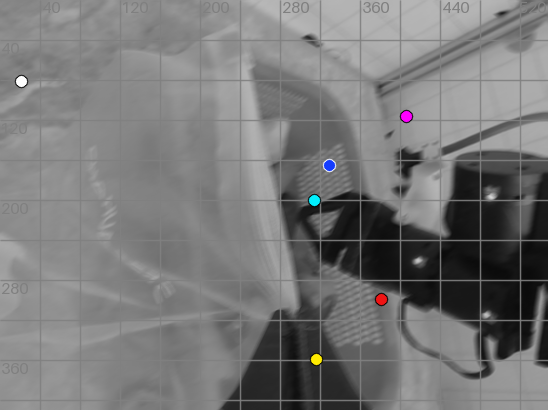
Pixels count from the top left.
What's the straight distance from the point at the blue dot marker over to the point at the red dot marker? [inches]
6.9 in
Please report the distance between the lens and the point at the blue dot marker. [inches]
19.5 in
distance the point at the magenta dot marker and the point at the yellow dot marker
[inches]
33.5 in
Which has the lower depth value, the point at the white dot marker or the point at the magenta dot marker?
the point at the white dot marker
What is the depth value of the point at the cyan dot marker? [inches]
19.8 in
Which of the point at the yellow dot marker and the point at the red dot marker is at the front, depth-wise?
the point at the yellow dot marker
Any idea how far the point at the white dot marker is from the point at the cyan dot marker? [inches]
13.0 in
